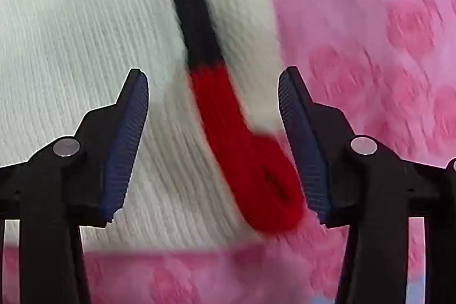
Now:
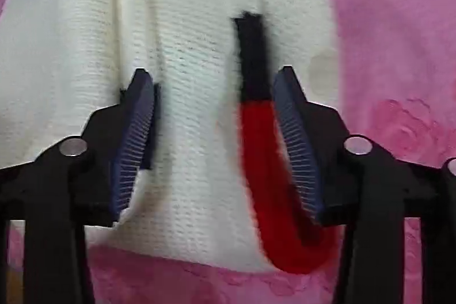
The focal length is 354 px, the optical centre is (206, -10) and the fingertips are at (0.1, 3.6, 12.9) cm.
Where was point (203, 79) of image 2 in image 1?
[145, 51]
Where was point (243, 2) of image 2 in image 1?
out of view
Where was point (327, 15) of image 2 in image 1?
out of view
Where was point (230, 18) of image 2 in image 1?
out of view
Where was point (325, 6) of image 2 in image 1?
out of view
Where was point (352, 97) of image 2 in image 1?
[289, 47]
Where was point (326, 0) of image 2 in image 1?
out of view
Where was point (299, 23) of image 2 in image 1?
out of view
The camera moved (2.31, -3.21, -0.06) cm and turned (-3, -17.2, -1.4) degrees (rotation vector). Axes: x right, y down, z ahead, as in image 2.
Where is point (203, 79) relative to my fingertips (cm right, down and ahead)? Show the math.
Match in image 1: (145, 51)
Lens distortion: small
Without the rotation = (145, 51) rotated by (3, 17.2, 1.4) degrees = (251, 31)
Shift in x = 251 - 203 = 48 px
Pixels from centre = 251 - 206 = 45 px
Depth = (focal length * move right - pixels from centre * move ahead) / shift = (354 * 2.31 - 45 * (-0.06)) / 48 = (817.74 - (-2.7)) / 48 = 820.44 / 48 = 17.1 cm
Right of the camera = (x - centre x) * depth / focal length = (203 - 206) * 17.1 / 354 = -0.1 cm
Down from the camera = (y - centre y) * depth / focal length = (79 - (-10)) * 17.1 / 354 = 4.3 cm
Offset = (right, down, depth) - fingertips = (-0.1, 4.3, 17.1) - (0.1, 3.6, 12.9) = (-0.2, 0.7, 4.2) cm
If I closed now, would that point be between the fingertips? no
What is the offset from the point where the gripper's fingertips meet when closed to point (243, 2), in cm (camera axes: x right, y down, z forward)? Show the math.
Match in image 1: out of view, so can't triangulate
Depth by eye ~ 19.3 cm
Right of the camera = (x - centre x) * depth / focal length = (243 - 206) * 19.3 / 354 = 2.0 cm
Down from the camera = (y - centre y) * depth / focal length = (2 - (-10)) * 19.3 / 354 = 0.7 cm
Offset = (right, down, depth) - fingertips = (2.0, 0.7, 19.3) - (0.1, 3.6, 12.9) = (1.9, -2.9, 6.4) cm
If I closed now, would that point be between the fingertips? no
